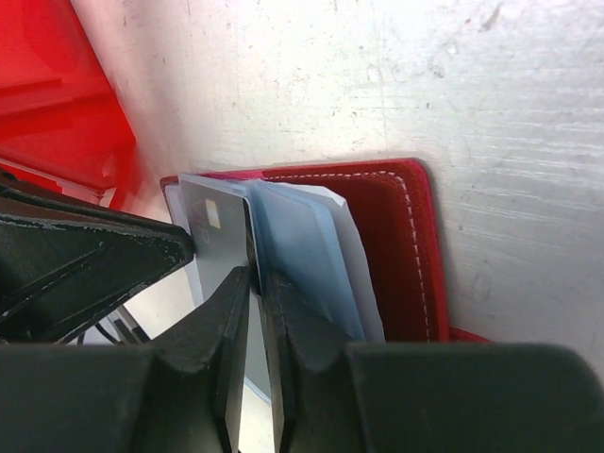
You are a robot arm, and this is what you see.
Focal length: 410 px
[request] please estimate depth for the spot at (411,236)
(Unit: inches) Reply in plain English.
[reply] 3.7 inches or so.
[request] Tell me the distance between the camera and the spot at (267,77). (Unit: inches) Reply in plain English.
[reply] It's roughly 4.6 inches from the lens.
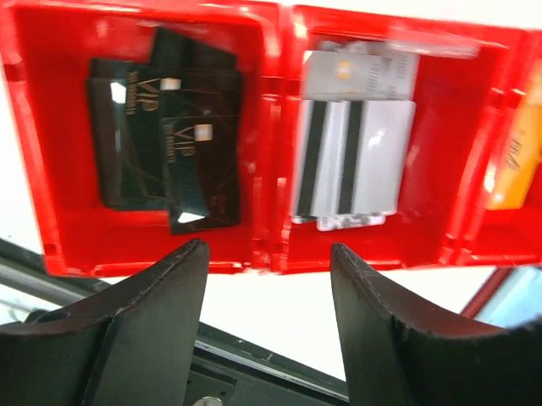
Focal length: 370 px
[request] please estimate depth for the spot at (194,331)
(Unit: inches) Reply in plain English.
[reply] 5.1 inches or so.
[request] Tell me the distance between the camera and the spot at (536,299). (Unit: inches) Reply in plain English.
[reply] It's roughly 14.2 inches from the lens.
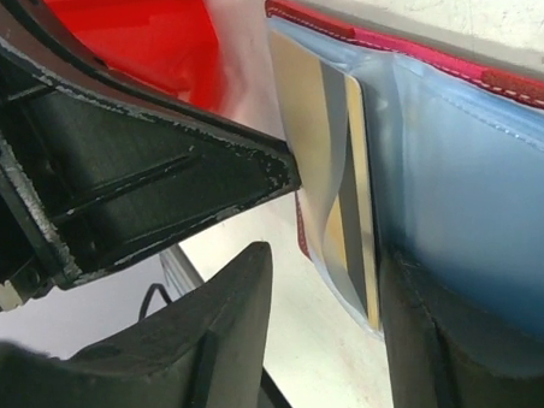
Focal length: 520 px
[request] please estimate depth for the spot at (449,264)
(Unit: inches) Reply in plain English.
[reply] 4.6 inches or so.
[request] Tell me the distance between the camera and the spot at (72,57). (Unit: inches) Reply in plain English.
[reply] It's roughly 7.2 inches from the lens.
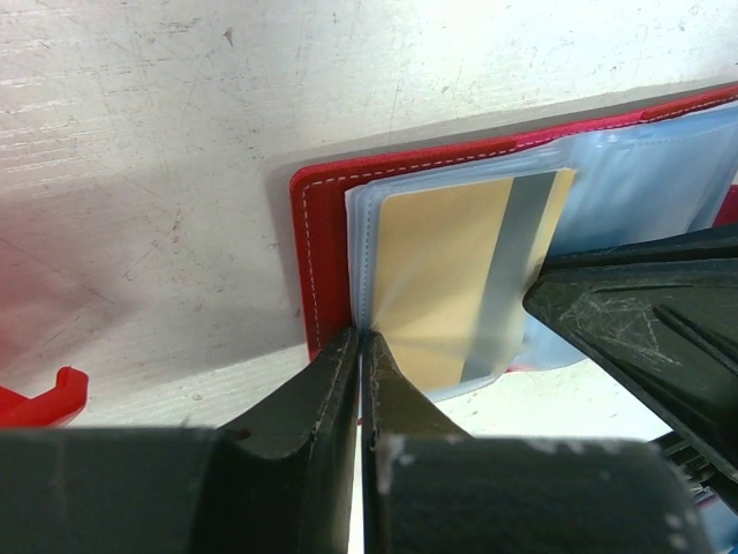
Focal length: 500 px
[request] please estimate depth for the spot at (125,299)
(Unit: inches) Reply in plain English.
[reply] 4.7 inches or so.
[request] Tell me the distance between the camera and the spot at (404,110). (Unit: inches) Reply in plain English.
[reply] It's roughly 4.7 inches from the lens.
